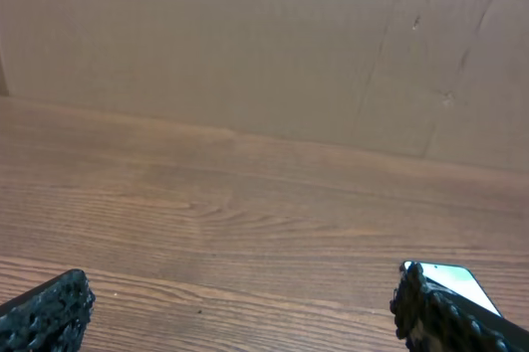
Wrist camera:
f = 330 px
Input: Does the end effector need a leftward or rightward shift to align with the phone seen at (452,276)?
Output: The answer is right.
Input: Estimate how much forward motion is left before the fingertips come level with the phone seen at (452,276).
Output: Approximately 186mm.
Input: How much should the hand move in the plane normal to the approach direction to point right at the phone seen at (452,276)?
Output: Move the gripper 215mm right and 175mm down.
